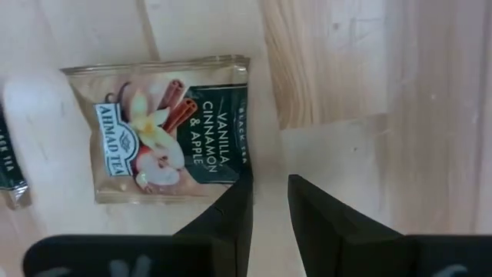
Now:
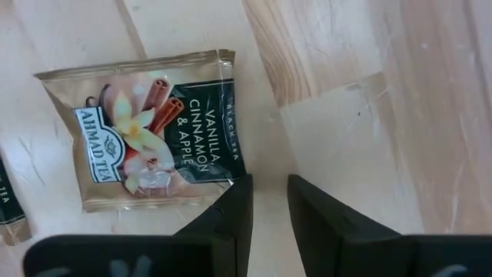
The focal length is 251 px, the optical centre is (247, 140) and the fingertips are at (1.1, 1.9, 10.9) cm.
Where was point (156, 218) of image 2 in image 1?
[163, 215]
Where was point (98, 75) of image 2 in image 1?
[119, 73]
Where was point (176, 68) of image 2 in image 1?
[192, 70]
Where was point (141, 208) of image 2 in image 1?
[149, 203]
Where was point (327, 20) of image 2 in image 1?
[343, 52]
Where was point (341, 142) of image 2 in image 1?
[334, 171]
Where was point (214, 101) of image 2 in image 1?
[227, 104]
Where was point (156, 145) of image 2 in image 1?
[168, 143]
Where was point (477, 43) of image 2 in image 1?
[483, 104]
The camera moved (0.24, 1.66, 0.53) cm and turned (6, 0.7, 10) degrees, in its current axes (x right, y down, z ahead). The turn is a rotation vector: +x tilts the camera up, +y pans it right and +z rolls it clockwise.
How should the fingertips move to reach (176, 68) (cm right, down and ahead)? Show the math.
In image 1: (192, 70)
Lens distortion: small
Without the rotation = (192, 70) rotated by (-6, -0.7, -10) degrees = (181, 108)
Shift in y = 108 - 68 = 40 px
Pixels from centre = 108 - 140 = -32 px
Depth = (focal length * move down - pixels from centre * move ahead) / shift = (251 * 1.66 - (-32) * 0.53) / 40 = (416.66 - (-16.96)) / 40 = 433.62 / 40 = 10.8 cm
Right of the camera = (x - centre x) * depth / focal length = (176 - 247) * 10.8 / 251 = -3.1 cm
Down from the camera = (y - centre y) * depth / focal length = (68 - 140) * 10.8 / 251 = -3.1 cm
Offset = (right, down, depth) - fingertips = (-3.1, -3.1, 10.8) - (1.1, 1.9, 10.9) = (-4.2, -5.0, -0.1) cm
Between the fingers? no
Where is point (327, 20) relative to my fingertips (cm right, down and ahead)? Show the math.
In image 1: (343, 52)
Lens distortion: small
Without the rotation = (343, 52) rotated by (-6, -0.7, -10) degrees = (323, 66)
Shift in y = 66 - 20 = 46 px
Pixels from centre = 66 - 140 = -74 px
Depth = (focal length * move down - pixels from centre * move ahead) / shift = (251 * 1.66 - (-74) * 0.53) / 46 = (416.66 - (-39.22)) / 46 = 455.88 / 46 = 9.9 cm
Right of the camera = (x - centre x) * depth / focal length = (327 - 247) * 9.9 / 251 = 3.2 cm
Down from the camera = (y - centre y) * depth / focal length = (20 - 140) * 9.9 / 251 = -4.7 cm
Offset = (right, down, depth) - fingertips = (3.2, -4.7, 9.9) - (1.1, 1.9, 10.9) = (2.1, -6.6, -1.0) cm
Between the fingers? no
